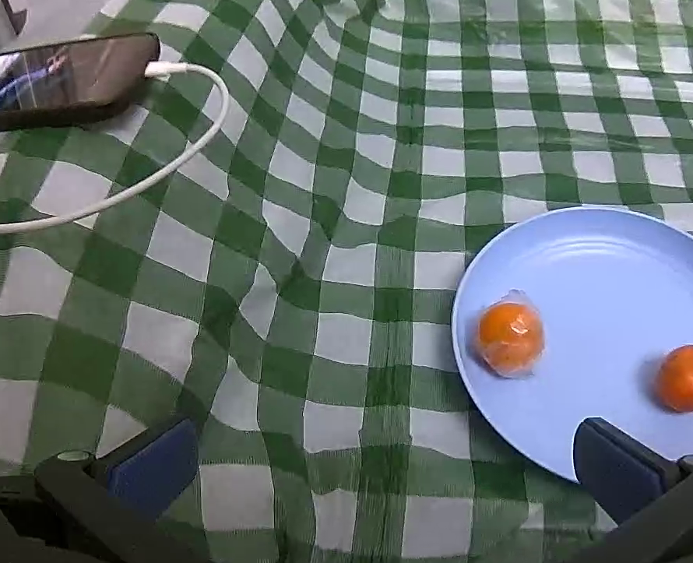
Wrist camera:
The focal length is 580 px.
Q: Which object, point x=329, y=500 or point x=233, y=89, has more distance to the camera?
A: Of point x=329, y=500 and point x=233, y=89, the one farther from the camera is point x=233, y=89.
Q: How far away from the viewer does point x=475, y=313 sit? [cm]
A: Along the camera's viewing axis, point x=475, y=313 is 32.8 cm out.
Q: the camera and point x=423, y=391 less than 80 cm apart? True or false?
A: True
